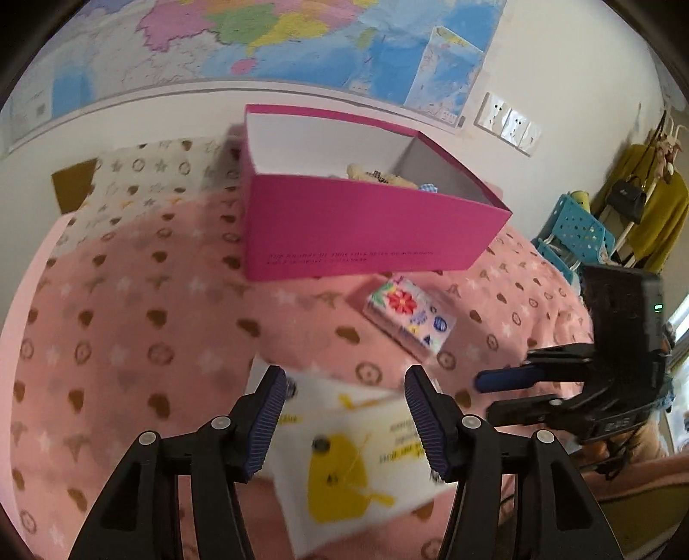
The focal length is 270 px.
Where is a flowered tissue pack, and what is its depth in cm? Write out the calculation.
Location: (409, 318)
Edge pixels: (378, 288), (444, 344)
Size in pixels = √((444 - 378)² + (344 - 288)²) = 87 px
Real size ≈ 7.3 cm
Depth = focal length × real size / size in pixels = 270 × 7.3 / 87 = 22.7 cm
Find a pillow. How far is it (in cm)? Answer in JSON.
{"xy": [150, 181], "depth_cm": 28.0}
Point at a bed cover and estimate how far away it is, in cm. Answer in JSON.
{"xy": [128, 344], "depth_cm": 15.1}
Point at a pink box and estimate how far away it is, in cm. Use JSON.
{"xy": [370, 224], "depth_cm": 21.6}
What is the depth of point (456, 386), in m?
0.212
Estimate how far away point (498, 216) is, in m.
0.259
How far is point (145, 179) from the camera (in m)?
0.274
